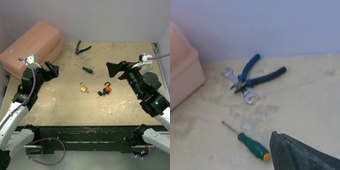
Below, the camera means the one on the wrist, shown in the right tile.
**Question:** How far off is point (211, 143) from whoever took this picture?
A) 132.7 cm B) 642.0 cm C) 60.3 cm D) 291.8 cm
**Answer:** C

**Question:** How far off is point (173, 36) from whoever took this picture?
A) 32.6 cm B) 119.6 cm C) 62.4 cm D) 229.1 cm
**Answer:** C

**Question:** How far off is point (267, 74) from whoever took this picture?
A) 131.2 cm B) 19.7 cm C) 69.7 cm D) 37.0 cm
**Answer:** C

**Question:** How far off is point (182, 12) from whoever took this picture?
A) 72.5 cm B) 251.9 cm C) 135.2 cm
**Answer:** A

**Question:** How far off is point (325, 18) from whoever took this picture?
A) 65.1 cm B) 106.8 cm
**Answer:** A

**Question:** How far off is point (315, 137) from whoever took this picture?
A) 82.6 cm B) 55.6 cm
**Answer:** B

